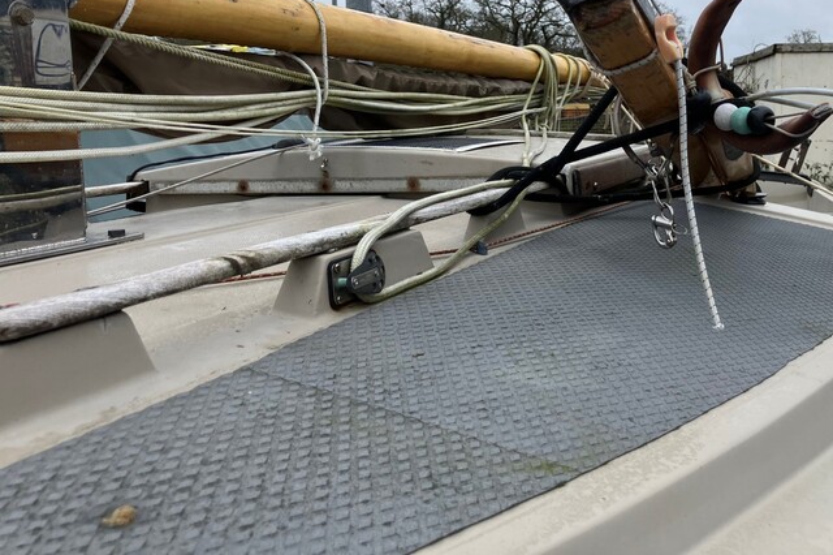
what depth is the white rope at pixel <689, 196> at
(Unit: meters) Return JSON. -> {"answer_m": 1.322}
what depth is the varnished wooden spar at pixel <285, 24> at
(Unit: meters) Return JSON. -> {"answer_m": 1.833}
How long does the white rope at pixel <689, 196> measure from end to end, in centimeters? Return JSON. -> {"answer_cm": 33.5}
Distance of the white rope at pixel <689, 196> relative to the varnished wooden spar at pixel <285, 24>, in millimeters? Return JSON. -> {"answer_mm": 880}
